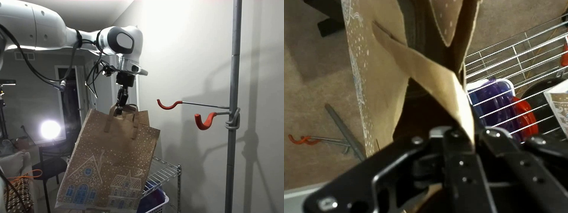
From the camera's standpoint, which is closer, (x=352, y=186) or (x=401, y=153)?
(x=352, y=186)

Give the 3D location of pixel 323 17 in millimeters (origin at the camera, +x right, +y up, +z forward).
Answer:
(-572, 497, 1511)

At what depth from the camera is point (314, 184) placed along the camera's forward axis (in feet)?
5.333

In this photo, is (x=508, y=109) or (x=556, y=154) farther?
(x=508, y=109)

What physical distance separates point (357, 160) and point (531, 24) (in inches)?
50.02

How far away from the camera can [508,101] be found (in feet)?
2.567

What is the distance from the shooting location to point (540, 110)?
2.636 feet

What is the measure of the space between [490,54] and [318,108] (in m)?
1.032

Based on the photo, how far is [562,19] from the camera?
153.2cm

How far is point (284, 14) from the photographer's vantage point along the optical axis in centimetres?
150.2

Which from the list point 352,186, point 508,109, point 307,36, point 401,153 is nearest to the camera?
point 352,186

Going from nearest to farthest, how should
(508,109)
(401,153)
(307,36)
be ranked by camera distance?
(401,153)
(508,109)
(307,36)

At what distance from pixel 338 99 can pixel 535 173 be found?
157.4 cm

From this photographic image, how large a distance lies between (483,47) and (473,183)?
157.0 cm

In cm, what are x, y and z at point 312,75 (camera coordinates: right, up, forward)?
(-65.3, 17.7, 155.1)

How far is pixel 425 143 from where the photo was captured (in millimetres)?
126

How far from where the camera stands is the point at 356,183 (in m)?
0.097

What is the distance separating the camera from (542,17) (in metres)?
1.585

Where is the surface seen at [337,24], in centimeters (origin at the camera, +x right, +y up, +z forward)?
(-47.9, 44.9, 146.9)

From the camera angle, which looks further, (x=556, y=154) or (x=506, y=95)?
(x=506, y=95)

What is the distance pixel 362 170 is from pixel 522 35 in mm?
1643

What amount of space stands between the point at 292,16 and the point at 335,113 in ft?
1.955

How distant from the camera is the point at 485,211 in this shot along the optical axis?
79mm
